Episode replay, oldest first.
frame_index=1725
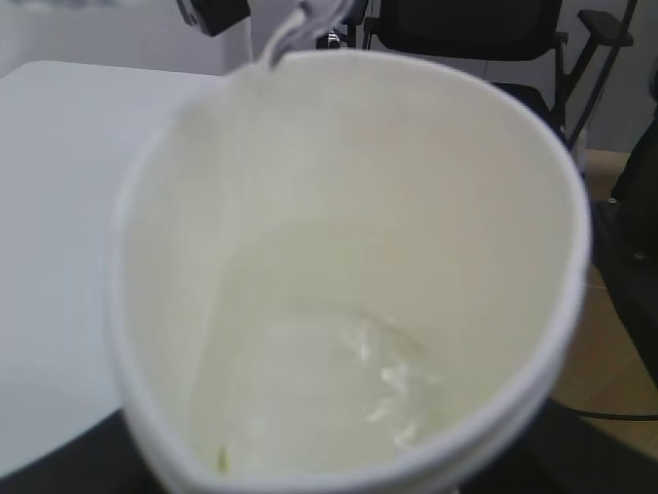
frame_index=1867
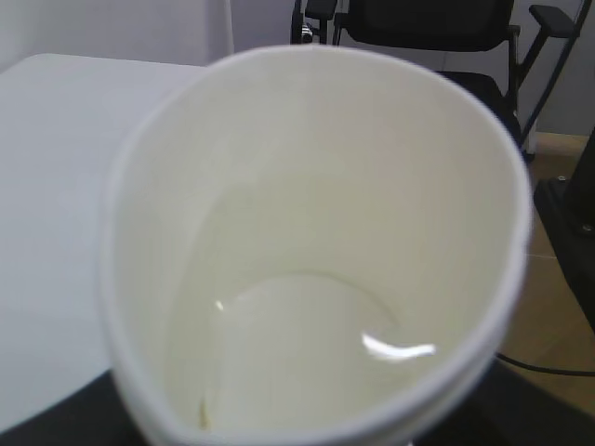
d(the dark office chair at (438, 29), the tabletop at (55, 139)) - 125.0 cm
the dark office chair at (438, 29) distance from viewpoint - 142.9 cm
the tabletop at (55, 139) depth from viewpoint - 51.6 cm
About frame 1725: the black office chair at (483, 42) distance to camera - 144.6 cm
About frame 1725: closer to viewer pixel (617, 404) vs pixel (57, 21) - pixel (57, 21)
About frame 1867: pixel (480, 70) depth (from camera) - 168.5 cm
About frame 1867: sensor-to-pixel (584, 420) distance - 6.6 cm
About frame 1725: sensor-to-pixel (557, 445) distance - 7.1 cm
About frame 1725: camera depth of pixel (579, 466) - 6.6 cm
